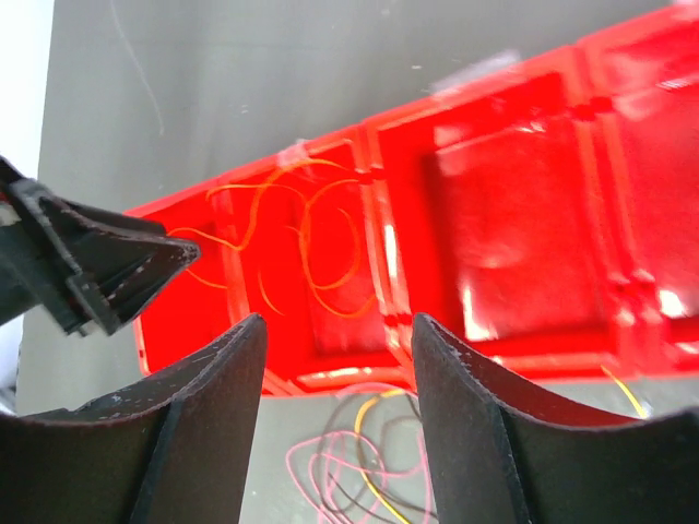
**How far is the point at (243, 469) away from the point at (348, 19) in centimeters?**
~35.3 centimeters.

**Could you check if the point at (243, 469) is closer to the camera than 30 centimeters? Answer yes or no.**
Yes.

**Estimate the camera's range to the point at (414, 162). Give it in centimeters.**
~31.4 centimeters.

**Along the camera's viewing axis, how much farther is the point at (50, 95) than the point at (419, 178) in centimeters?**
~23.3 centimeters.

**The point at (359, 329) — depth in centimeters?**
~35.5 centimeters.

